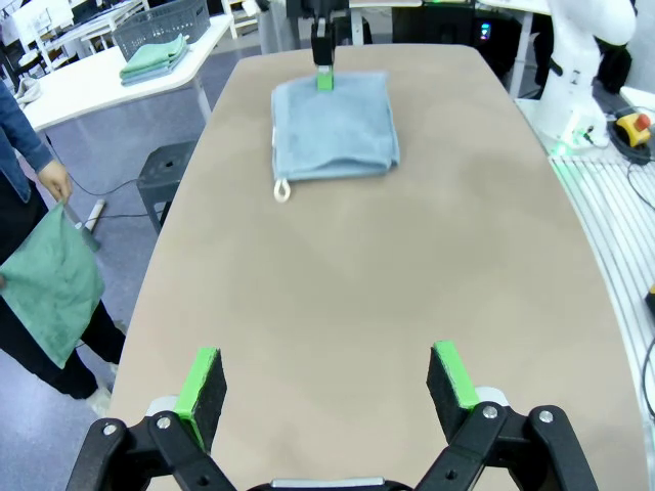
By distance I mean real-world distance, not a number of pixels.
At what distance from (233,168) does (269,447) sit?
417 millimetres

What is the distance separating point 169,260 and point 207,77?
279.7cm

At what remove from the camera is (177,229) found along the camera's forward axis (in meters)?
0.502

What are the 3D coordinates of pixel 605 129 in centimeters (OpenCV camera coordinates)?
(69.0, -30.5, 69.9)

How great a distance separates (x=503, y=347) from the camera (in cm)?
35.2

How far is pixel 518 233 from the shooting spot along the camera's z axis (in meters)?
0.436

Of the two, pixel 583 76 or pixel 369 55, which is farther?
pixel 369 55

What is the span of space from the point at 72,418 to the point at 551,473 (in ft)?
5.586

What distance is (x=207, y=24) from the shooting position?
3.540 feet

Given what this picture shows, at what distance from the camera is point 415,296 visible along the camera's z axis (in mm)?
401

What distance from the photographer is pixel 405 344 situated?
1.209 ft

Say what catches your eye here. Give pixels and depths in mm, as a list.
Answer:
- basket (158, 19): 945 mm
- blue towel (333, 129): 525 mm

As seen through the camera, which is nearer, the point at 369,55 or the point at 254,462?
the point at 254,462

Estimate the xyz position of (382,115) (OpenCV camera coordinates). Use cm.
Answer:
(8.4, -20.6, 52.8)

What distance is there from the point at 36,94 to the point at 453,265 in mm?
1613

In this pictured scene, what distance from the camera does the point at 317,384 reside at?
1.158 ft

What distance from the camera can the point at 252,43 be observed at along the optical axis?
3.095 metres

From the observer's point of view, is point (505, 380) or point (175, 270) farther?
point (175, 270)
